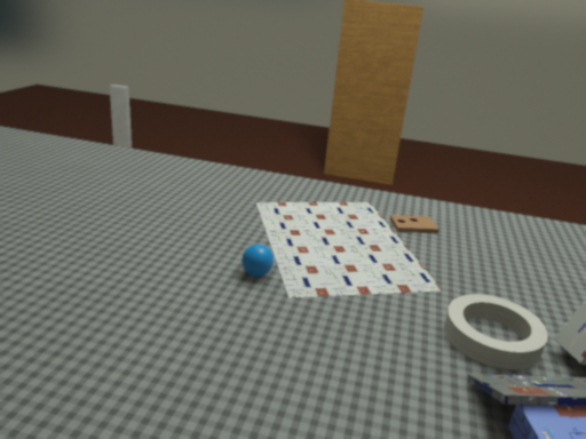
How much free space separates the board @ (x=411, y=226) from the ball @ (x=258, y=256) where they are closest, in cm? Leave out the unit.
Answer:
25
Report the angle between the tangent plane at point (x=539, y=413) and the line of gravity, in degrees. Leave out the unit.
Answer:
90
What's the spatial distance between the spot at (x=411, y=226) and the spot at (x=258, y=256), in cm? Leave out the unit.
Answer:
31
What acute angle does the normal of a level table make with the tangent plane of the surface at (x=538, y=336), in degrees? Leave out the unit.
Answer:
90
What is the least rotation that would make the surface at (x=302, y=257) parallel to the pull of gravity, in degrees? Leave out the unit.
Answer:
90
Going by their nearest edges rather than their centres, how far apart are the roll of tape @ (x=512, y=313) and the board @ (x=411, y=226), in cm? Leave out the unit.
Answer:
22
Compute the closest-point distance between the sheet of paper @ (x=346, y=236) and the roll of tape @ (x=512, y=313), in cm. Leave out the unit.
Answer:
5
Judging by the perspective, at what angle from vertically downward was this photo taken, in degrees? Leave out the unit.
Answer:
65
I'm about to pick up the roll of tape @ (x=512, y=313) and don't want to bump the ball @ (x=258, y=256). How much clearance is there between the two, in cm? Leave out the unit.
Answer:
22
